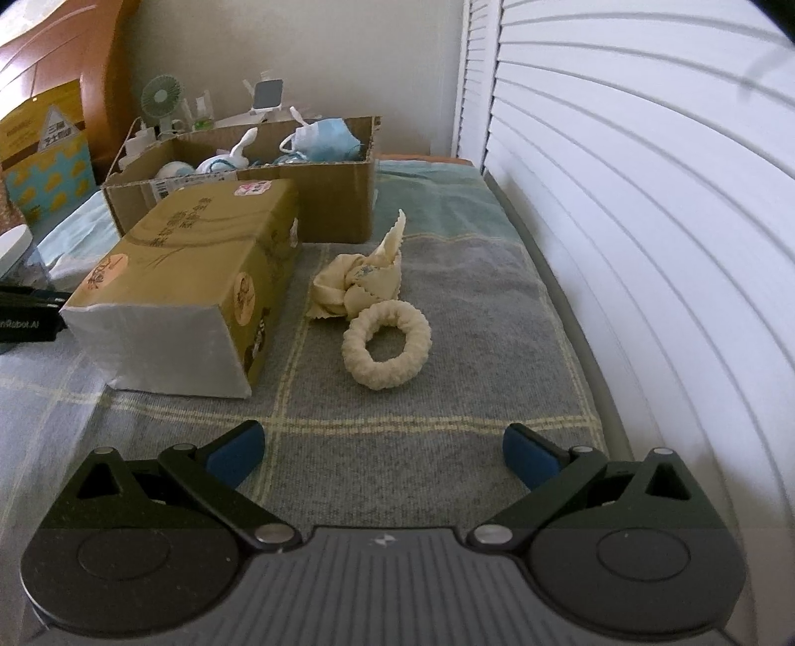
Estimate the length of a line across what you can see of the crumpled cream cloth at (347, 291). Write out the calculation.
True size ≈ 6.0 cm
Edge pixels: (311, 318), (401, 252)
Size in the image = √((401 - 311)² + (318 - 252)²) = 112 px
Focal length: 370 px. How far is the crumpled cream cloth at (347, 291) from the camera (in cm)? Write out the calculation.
Depth = focal length × true size / size in the image = 370 × 6.0 / 112 = 19.8 cm
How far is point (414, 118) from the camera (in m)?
0.84
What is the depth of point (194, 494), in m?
0.06
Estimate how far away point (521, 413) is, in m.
0.16
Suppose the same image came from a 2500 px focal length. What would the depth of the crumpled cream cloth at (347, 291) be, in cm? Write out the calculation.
Depth = focal length × true size / size in the image = 2500 × 6.0 / 112 = 133.9 cm
